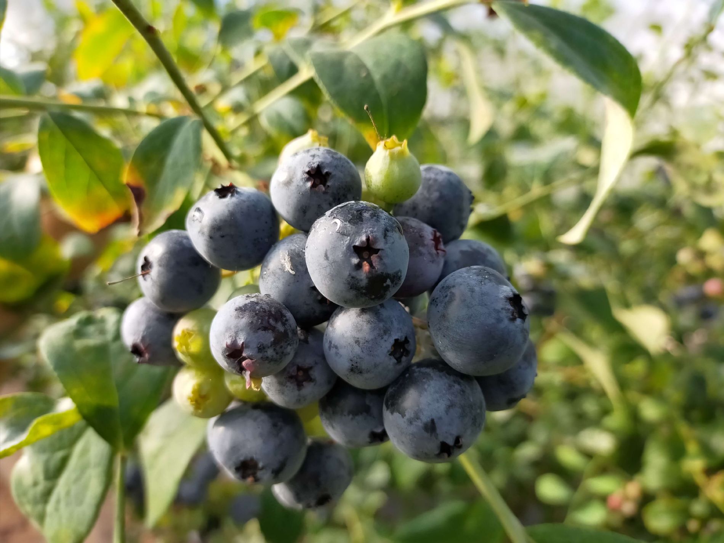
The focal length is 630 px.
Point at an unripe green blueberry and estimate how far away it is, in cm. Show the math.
Location: (392, 172)
Edge pixels: (390, 137), (394, 202)
Size in the image = sqrt((394 - 390)**2 + (202 - 137)**2) = 65 px
Physical size ~ 1.1 cm
Depth = focal length * physical size / size in the image = 630 * 1.1 / 65 = 10.7 cm
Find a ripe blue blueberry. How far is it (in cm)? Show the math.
Location: (478, 321)
Edge pixels: (456, 271), (499, 371)
Size in the image = sqrt((499 - 456)**2 + (371 - 271)**2) = 109 px
Physical size ~ 1.8 cm
Depth = focal length * physical size / size in the image = 630 * 1.8 / 109 = 10.4 cm
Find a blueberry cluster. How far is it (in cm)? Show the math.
Location: (356, 316)
Edge pixels: (122, 324), (527, 318)
Size in the image = sqrt((527 - 122)**2 + (324 - 318)**2) = 405 px
Physical size ~ 7.0 cm
Depth = focal length * physical size / size in the image = 630 * 7.0 / 405 = 10.9 cm
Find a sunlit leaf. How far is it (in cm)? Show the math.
Location: (607, 166)
Edge pixels: (575, 243), (625, 110)
Size in the image = sqrt((625 - 575)**2 + (243 - 110)**2) = 142 px
Physical size ~ 2.5 cm
Depth = focal length * physical size / size in the image = 630 * 2.5 / 142 = 11.1 cm
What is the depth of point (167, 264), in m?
0.116
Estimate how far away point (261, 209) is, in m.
0.112
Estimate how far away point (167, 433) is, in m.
0.160
